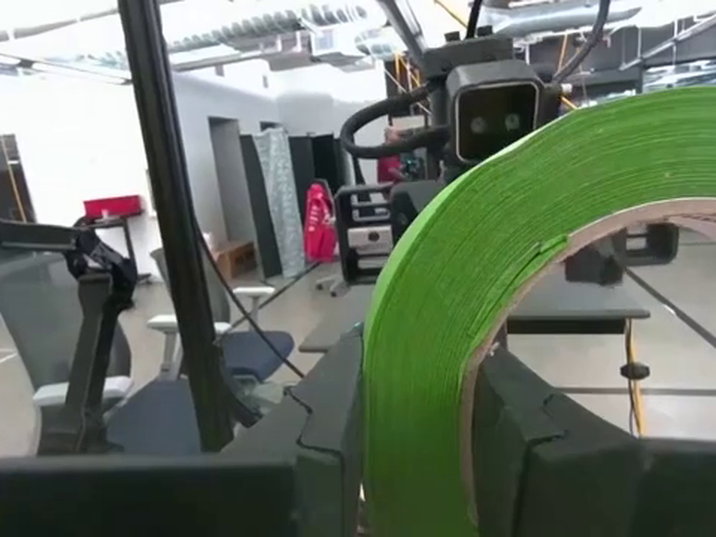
1. how far away is the surface at (551, 26) from the surface at (472, 267)
Estimated: 6.29 m.
2. Camera-wise, the surface at (551, 26) or the surface at (472, 267), which is closer?
It looks like the surface at (472, 267) is nearer.
3. Need depth of the surface at (434, 340) from the camera.
Depth: 0.09 m.
4. How far do you reckon the surface at (132, 166) is from the surface at (194, 303)?
~5.61 m
5. Compute the norm of the vector from the surface at (324, 66) to the surface at (434, 340).
About 6.25 m, straight-line.
